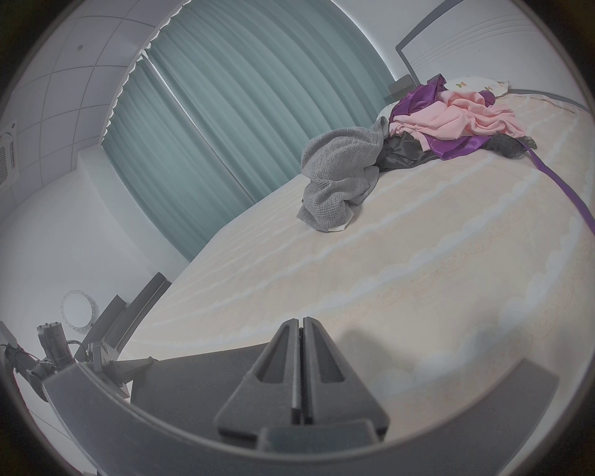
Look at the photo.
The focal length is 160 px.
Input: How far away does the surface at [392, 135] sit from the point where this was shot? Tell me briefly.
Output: The distance between the lens and the surface at [392, 135] is 27.2 cm.
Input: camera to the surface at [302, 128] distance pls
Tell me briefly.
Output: The z-distance from the camera to the surface at [302, 128] is 119.4 cm.
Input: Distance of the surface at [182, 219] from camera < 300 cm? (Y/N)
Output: Y
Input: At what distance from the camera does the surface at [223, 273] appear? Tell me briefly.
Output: The surface at [223, 273] sits 37.2 cm from the camera.
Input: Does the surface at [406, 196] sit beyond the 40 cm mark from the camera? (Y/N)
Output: N
